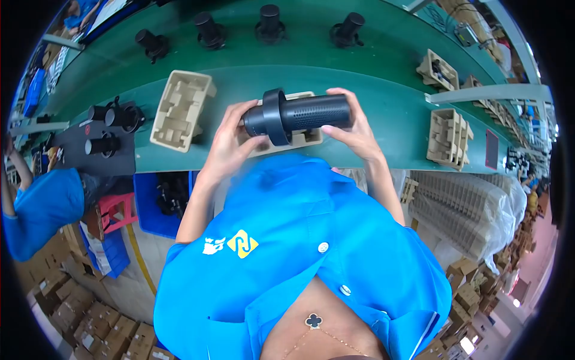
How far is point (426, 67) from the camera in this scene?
0.468 m

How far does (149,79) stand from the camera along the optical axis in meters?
0.477

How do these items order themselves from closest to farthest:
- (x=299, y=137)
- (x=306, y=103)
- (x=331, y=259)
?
(x=331, y=259)
(x=306, y=103)
(x=299, y=137)

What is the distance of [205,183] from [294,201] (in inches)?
6.47

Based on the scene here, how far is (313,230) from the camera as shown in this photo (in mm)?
174

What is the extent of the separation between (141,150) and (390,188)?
81.4cm

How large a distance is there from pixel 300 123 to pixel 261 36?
44.0 centimetres

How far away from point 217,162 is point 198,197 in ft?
0.234

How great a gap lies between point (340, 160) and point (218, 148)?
17.20 inches

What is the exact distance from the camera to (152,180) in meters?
1.110

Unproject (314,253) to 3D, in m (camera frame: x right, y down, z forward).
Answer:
(0.028, 0.065, 0.160)

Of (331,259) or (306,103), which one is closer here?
(331,259)

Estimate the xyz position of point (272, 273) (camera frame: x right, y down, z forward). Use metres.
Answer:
(-0.010, 0.079, 0.148)

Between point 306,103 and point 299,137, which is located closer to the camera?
point 306,103

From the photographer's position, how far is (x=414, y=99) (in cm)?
56.5

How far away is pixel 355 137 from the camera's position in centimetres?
28.0

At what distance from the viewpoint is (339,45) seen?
49.0 centimetres

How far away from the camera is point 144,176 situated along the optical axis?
3.378 feet

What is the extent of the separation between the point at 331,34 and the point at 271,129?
0.501 m

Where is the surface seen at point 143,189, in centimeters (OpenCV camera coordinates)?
(-100.3, 4.3, 103.5)

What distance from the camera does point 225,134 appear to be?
0.271 metres

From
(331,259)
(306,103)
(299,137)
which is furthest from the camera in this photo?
(299,137)
